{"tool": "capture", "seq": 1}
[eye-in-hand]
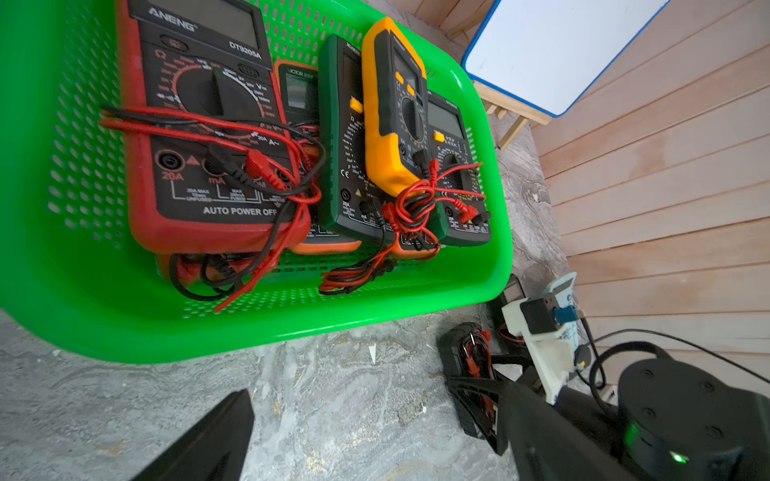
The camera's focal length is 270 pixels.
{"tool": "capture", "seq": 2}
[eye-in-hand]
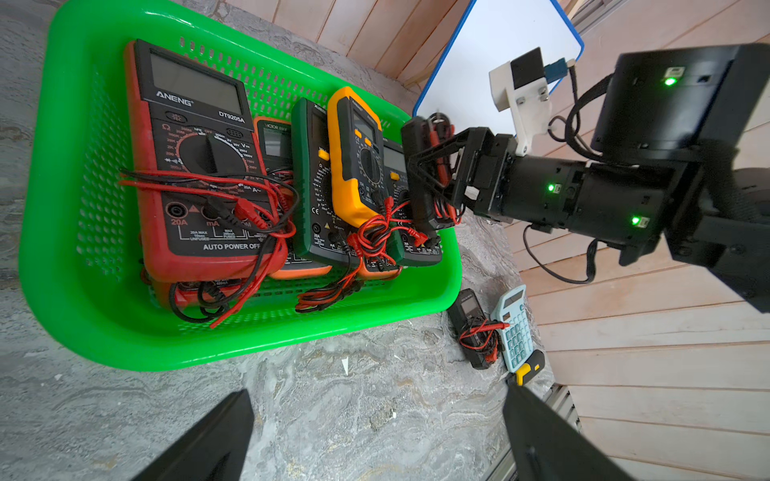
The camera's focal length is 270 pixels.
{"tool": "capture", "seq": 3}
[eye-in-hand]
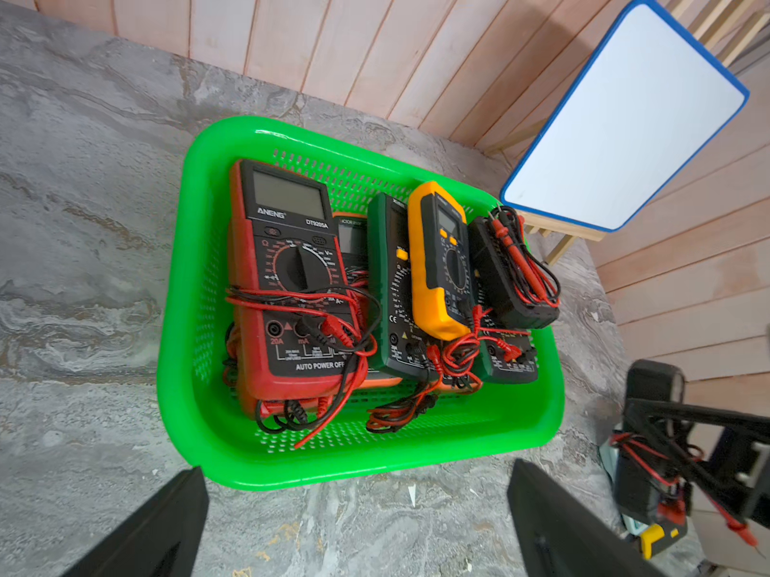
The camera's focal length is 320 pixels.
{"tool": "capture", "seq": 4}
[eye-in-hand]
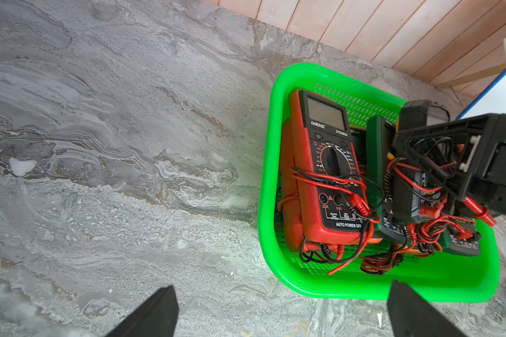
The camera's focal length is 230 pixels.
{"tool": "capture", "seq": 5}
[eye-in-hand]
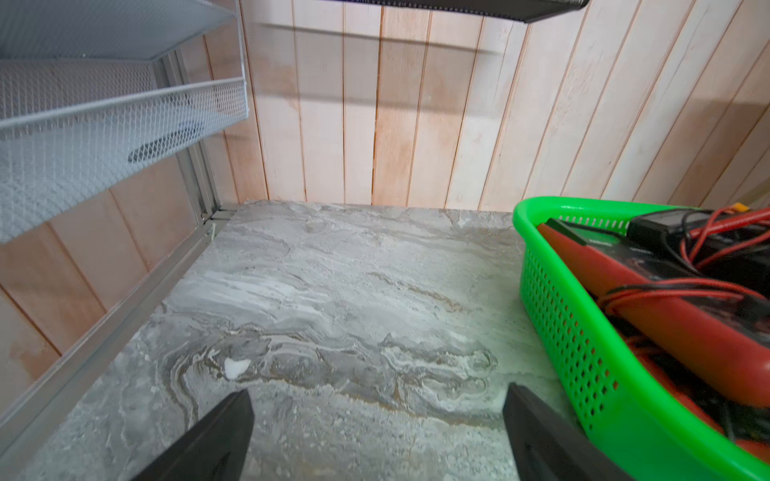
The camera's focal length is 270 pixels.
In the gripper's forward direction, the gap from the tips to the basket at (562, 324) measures 9.9 cm.
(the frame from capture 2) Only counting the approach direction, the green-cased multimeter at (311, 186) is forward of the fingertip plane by 19.3 cm.
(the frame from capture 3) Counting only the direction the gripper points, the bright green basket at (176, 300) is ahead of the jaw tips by 11.3 cm.
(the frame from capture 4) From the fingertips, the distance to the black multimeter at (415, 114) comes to 24.1 cm.
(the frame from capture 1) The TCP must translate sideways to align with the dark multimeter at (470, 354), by 11.2 cm to the right.
